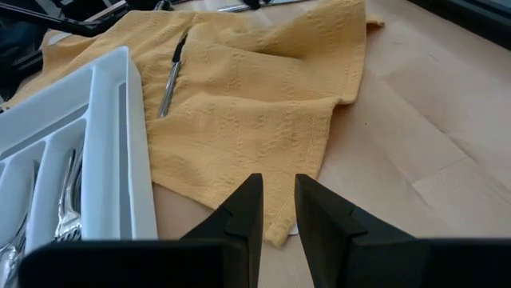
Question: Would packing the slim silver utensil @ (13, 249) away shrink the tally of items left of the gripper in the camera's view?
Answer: yes

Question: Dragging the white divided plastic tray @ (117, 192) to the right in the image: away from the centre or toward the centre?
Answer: toward the centre

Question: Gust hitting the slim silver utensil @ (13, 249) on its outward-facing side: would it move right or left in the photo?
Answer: right

